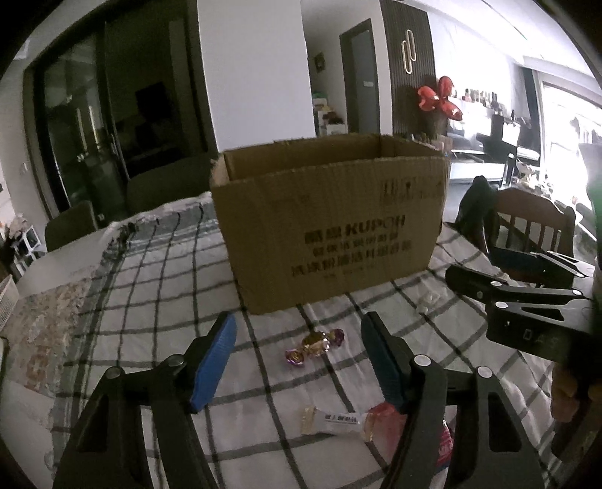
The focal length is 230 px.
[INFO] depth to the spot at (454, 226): 437 mm
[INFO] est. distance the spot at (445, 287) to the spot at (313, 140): 253 mm
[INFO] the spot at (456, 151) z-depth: 2204 mm
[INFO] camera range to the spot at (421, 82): 1727 mm
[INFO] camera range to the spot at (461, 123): 2028 mm
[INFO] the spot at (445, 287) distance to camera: 242 mm
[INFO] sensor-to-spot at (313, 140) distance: 282 mm
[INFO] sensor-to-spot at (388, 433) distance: 131 mm
